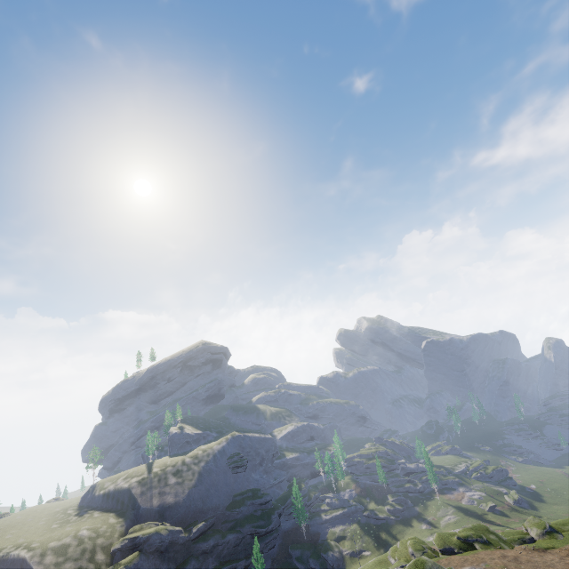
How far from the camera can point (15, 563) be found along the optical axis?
6438cm

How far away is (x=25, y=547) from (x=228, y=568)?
158 ft

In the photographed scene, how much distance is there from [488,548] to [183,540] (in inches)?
2675

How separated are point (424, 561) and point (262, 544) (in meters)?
68.8

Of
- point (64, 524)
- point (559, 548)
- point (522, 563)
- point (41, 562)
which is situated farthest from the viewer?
point (64, 524)

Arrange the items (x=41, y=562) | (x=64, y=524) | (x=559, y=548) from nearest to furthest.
1. (x=559, y=548)
2. (x=41, y=562)
3. (x=64, y=524)

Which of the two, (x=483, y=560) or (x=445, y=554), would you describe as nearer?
(x=483, y=560)

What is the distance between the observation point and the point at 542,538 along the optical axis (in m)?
44.8

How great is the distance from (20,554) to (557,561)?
104m

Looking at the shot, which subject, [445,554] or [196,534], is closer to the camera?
[445,554]

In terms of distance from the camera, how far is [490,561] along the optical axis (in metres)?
39.2

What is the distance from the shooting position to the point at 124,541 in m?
67.2

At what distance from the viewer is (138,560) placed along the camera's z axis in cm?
6334

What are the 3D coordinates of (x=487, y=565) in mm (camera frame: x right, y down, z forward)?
(27514, 38110, 38531)

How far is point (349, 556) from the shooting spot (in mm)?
77562

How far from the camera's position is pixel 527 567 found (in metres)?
37.5

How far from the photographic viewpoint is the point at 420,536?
76.8 metres

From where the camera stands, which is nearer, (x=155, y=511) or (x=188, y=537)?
(x=188, y=537)

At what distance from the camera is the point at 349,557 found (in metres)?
77.3

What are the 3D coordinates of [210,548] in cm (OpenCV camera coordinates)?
(-1911, 6787, 7325)

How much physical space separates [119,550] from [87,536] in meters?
11.1

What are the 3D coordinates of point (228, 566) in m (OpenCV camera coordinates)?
(-14.04, 71.31, 71.88)

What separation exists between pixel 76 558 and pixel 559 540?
3744 inches
